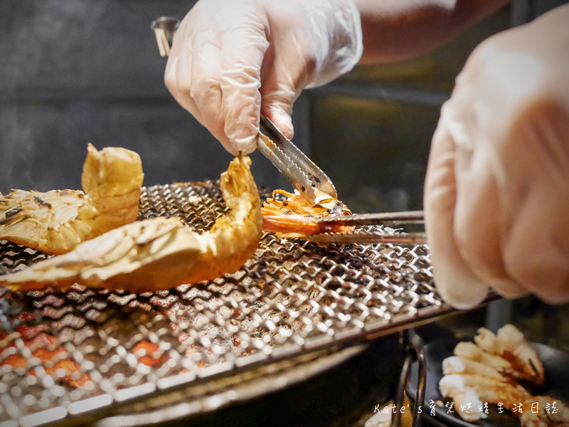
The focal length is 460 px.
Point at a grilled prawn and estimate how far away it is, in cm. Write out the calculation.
Location: (301, 214)
Edges: (262, 213), (351, 214)
Apparent size = sqrt((351 - 262)**2 + (214 - 213)**2) = 89 px
Physical size ~ 5.8 cm
Depth = focal length * physical size / apparent size = 460 * 5.8 / 89 = 30.0 cm
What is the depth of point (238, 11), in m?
0.37
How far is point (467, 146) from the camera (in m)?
0.19
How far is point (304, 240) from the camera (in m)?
0.30
